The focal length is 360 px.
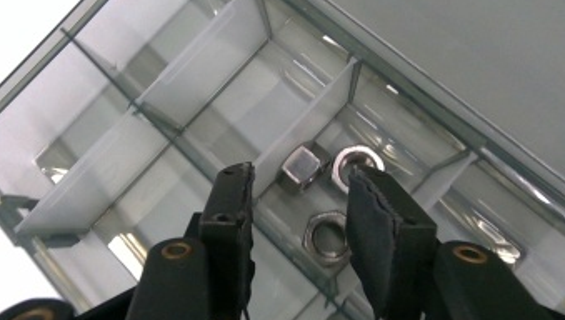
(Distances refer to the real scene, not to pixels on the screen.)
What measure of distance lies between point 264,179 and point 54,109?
0.120 meters

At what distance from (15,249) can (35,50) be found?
10.3cm

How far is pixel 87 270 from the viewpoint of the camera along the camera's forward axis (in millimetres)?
165

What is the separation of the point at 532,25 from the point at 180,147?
0.523ft

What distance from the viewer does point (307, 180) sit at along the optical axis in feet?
0.458

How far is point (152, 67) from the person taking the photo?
176 mm

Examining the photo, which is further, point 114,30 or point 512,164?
point 114,30

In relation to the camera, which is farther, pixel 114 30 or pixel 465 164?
pixel 114 30

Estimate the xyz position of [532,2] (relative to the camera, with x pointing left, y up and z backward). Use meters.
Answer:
(-0.105, 0.066, -0.158)

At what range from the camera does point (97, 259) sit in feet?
0.541

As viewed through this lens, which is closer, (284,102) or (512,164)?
(512,164)

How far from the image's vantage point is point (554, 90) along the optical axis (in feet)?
0.492

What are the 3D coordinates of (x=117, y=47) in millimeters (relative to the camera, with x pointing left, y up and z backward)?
(84, 57, -181)

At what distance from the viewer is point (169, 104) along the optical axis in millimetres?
145

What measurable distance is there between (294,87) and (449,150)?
7.0 cm

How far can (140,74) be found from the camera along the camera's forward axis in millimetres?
176

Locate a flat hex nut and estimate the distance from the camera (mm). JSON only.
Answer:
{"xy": [327, 237], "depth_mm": 153}

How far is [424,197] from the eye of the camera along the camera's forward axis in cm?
14.1
